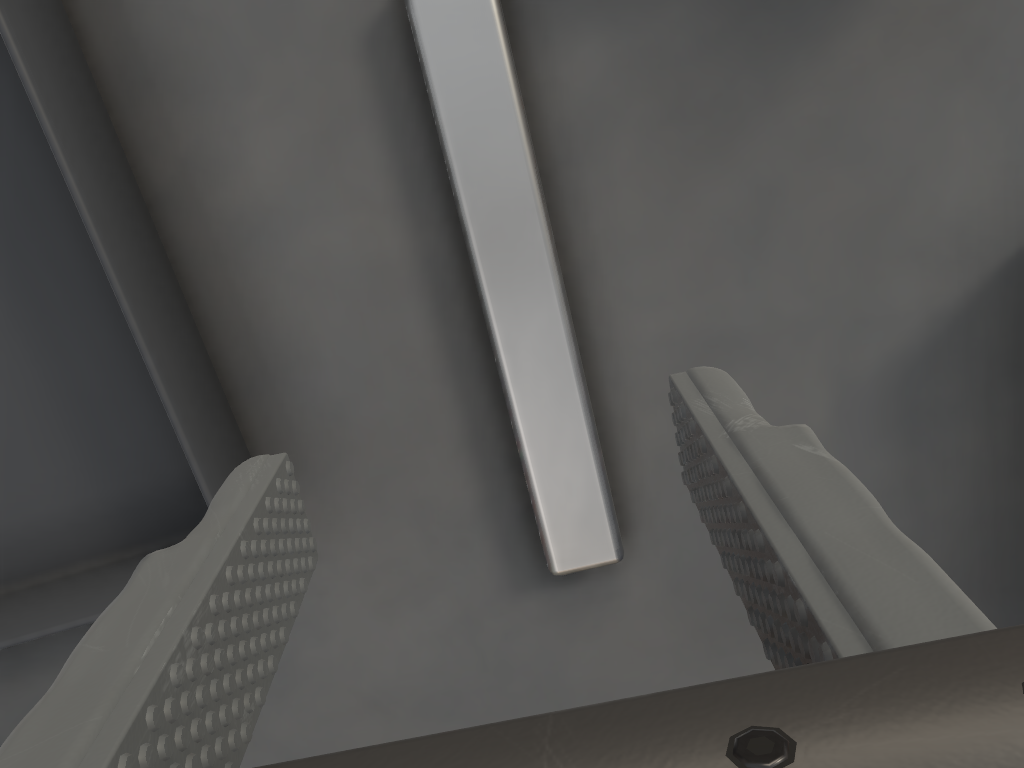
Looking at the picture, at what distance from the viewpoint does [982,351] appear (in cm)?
35.1

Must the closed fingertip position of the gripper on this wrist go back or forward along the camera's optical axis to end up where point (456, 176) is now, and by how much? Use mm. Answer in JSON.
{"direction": "forward", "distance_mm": 127}

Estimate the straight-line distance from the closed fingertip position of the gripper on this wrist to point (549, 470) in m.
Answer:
0.159

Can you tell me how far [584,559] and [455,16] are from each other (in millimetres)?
197

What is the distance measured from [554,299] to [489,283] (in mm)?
23

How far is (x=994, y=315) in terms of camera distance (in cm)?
34.7

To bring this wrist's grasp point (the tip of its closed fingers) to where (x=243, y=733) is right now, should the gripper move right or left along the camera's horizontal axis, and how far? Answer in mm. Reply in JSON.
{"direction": "left", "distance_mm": 34}

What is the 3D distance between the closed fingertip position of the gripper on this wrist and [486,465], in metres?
0.176

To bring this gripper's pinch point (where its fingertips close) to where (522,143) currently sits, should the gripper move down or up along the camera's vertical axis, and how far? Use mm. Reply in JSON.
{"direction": "up", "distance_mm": 96}

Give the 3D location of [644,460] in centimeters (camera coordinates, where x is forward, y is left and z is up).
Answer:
(36.1, -5.1, -3.0)

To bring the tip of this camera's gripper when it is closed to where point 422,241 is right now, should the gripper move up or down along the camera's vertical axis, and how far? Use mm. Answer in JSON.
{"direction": "up", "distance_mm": 68}

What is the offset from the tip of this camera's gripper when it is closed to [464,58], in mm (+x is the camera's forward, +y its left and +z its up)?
(116, 11, 121)

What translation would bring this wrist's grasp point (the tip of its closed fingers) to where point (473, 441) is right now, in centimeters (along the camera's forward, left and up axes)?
(17.3, 1.0, -0.5)

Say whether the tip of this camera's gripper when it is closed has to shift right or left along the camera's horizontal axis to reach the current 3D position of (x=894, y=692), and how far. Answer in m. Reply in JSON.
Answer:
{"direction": "right", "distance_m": 0.032}

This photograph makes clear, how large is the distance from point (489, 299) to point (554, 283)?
23 millimetres

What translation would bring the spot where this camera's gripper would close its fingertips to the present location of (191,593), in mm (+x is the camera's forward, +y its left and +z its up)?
(-53, 41, -13)

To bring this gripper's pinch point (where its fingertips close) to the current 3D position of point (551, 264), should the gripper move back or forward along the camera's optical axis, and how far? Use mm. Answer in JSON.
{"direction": "forward", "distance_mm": 136}

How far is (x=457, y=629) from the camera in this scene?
1.250 ft

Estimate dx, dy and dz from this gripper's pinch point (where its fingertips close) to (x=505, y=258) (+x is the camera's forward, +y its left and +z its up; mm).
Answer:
(135, -2, 60)

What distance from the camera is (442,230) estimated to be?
1.097 feet
